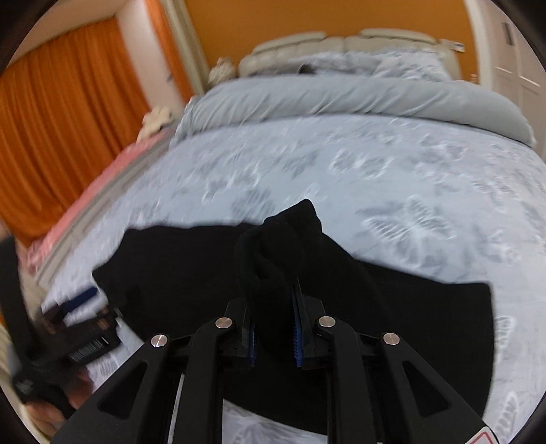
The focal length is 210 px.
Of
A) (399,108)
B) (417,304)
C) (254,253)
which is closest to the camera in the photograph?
(254,253)

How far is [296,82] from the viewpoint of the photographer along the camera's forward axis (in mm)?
765

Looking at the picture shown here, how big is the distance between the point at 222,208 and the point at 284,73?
102.1 cm

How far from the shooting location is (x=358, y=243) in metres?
0.27

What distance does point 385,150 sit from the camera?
0.42m

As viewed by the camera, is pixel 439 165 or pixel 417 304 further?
pixel 439 165

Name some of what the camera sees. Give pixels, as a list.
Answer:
- pants [283,239]

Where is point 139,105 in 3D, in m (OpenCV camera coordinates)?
(-1.521, -1.401, 1.725)

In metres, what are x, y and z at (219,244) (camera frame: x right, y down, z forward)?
(-0.079, 0.020, 0.298)

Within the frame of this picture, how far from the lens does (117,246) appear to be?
40.1 cm

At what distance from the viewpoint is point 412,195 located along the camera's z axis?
0.30 m

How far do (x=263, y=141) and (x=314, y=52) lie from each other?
4.008ft

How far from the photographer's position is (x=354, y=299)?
0.19m

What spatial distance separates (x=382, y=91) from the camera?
56.6cm

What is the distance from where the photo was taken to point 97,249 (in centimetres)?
45.9

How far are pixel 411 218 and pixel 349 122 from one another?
0.47m

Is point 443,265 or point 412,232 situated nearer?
point 443,265

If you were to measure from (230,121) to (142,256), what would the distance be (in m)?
0.79
